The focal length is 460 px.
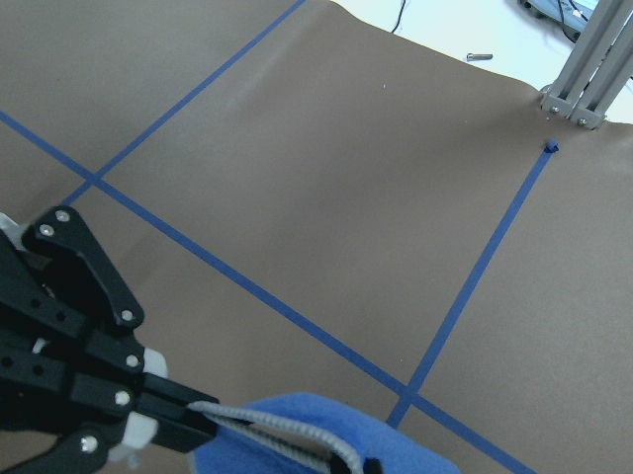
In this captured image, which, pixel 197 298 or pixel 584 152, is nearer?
pixel 197 298

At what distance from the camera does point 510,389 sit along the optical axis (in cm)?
38.6

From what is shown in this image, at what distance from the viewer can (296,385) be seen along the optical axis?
0.391m

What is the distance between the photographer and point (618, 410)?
37.5 cm

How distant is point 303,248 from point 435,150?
19.3 cm

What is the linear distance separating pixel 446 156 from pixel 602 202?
167 mm

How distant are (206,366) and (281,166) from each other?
0.753 feet

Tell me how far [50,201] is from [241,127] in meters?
0.224

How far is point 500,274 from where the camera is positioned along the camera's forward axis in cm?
44.0

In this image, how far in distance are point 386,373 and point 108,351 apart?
0.280m

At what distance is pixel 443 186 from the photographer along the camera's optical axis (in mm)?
493

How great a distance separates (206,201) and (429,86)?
0.310 m

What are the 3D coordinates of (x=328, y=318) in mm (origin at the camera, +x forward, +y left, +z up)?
(421, -10, -76)

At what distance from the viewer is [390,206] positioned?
18.95 inches

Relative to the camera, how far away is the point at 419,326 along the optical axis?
1.361ft

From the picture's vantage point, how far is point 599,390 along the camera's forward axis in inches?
15.08

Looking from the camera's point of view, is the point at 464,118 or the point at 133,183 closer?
the point at 133,183

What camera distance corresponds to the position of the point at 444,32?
784mm

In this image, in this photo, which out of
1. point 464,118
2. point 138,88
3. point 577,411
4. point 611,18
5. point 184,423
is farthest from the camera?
point 138,88

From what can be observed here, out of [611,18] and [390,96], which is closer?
[611,18]

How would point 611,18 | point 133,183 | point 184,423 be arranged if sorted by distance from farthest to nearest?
1. point 133,183
2. point 611,18
3. point 184,423

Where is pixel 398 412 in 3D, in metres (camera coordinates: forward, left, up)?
(0.378, -0.066, -0.147)

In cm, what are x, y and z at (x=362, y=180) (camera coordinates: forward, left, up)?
(49.9, -4.9, 6.1)
